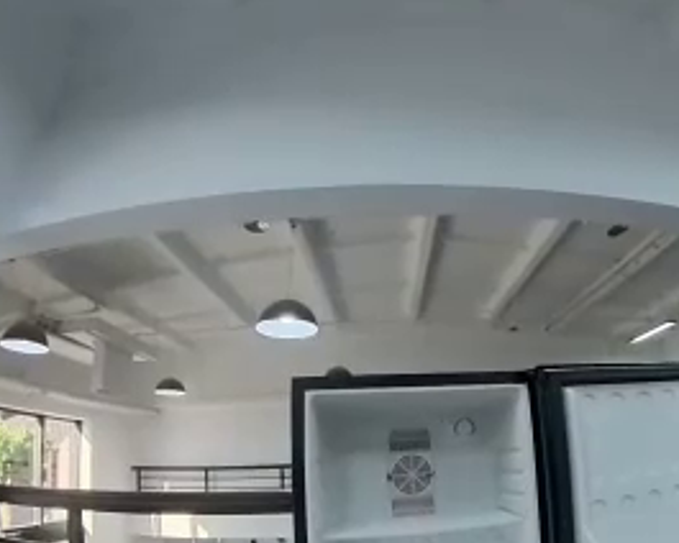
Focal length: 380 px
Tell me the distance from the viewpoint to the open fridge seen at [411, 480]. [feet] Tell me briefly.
Somewhere near 2.2 feet.

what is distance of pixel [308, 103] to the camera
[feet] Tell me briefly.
Depth: 5.9 feet.

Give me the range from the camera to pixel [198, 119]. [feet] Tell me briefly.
It's 6.1 feet away.

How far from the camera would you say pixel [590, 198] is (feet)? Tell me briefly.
Somewhere near 4.8 feet.

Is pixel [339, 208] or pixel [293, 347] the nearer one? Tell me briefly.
The closer one is pixel [339, 208].

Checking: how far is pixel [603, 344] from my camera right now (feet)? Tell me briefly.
It's 15.8 feet away.

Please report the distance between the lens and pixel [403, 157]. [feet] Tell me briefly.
The depth is 5.2 feet.

